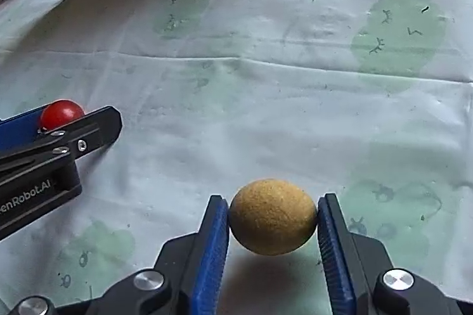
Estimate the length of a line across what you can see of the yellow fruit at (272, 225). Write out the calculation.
Physical size: about 2.4 cm
Opposite edges: (272, 179), (272, 256)
Size in pixels = 256 - 179 = 77 px
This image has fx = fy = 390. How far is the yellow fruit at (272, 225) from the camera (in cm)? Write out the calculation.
Distance from the camera = focal length * physical size / size in pixels = 390 * 2.4 / 77 = 12.2 cm
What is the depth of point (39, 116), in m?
0.201
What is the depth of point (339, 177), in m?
0.144
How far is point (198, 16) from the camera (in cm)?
24.7
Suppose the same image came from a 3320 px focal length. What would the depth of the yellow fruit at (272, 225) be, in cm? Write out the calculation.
Distance from the camera = focal length * physical size / size in pixels = 3320 * 2.4 / 77 = 103.5 cm
